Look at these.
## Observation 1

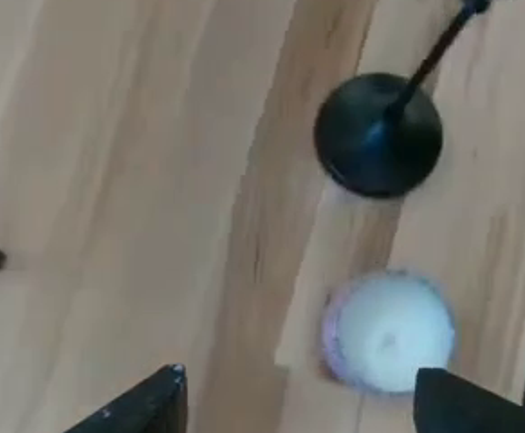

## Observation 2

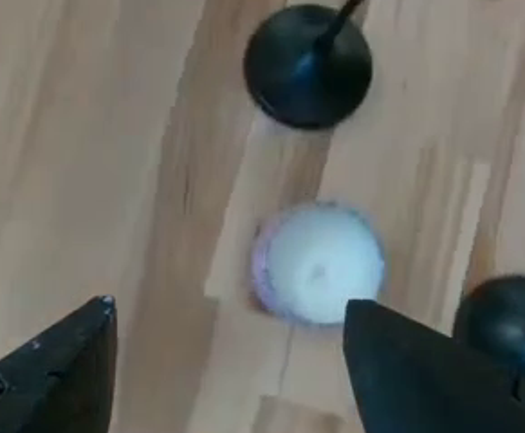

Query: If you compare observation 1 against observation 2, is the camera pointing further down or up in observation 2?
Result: down
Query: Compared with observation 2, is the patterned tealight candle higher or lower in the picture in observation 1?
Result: lower
